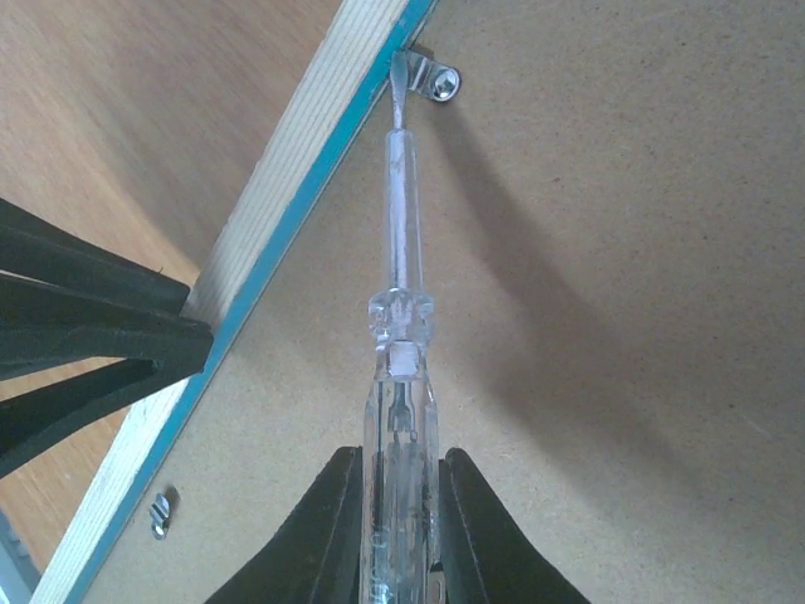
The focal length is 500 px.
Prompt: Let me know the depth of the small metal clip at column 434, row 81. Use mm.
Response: 113 mm

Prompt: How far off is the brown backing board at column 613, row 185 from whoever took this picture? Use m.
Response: 0.099 m

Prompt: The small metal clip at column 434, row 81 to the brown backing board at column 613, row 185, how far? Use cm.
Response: 4.6 cm

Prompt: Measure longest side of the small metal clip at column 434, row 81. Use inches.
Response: 0.5 in

